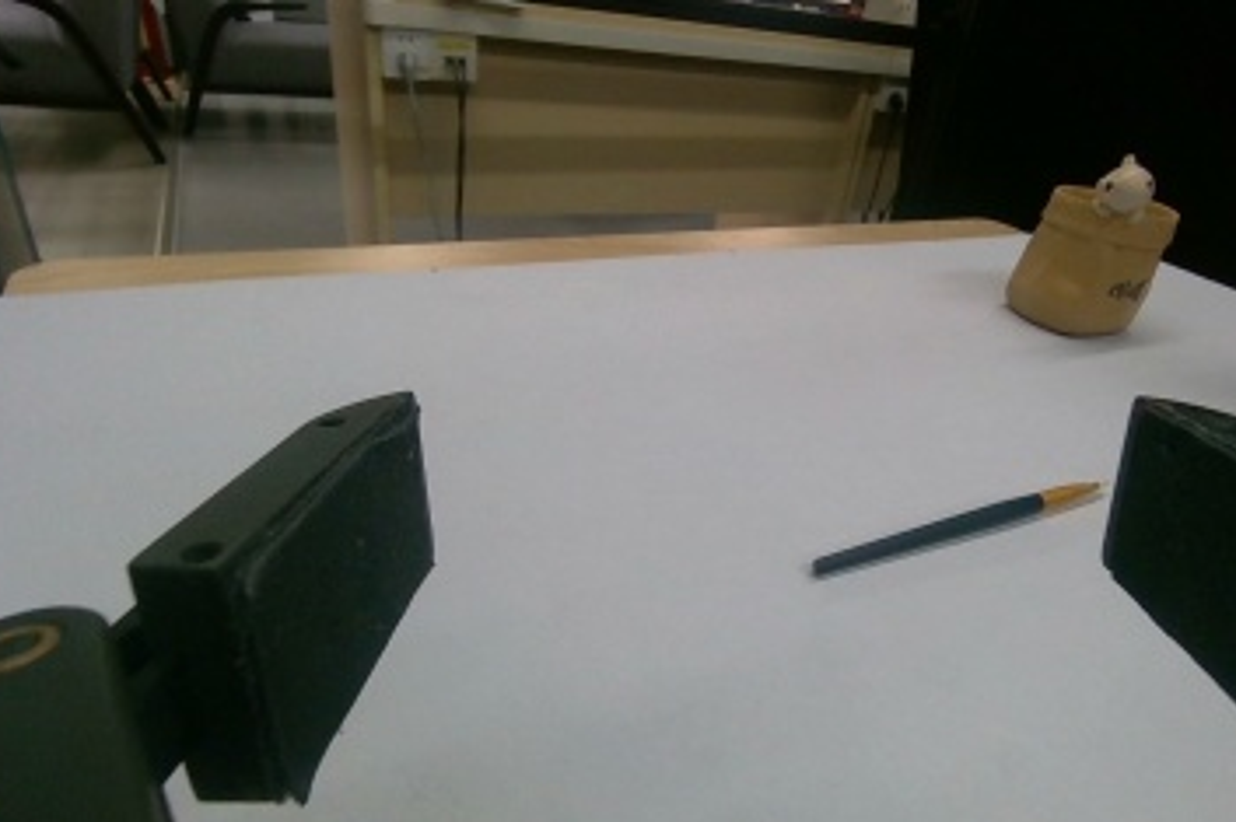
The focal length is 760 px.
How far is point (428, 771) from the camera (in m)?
0.17
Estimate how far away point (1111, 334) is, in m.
0.48
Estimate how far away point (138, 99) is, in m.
2.86
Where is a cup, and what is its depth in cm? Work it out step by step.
Position in the image: (1090, 264)
Opposite edges: (1040, 217), (1153, 274)
Apparent size = sqrt((1153 - 1040)^2 + (274 - 217)^2) = 127 px
Real size: about 7.4 cm
Distance from the camera = focal length * real size / apparent size = 760 * 7.4 / 127 = 44.3 cm
